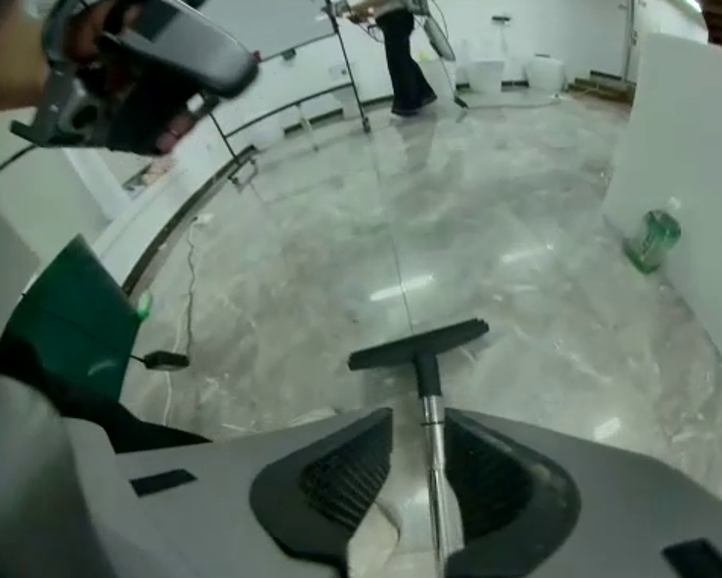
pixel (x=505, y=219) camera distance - 0.58 m.
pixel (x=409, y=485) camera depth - 0.29 m.
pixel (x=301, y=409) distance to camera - 0.44 m.
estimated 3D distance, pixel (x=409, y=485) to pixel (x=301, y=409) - 0.25 m.
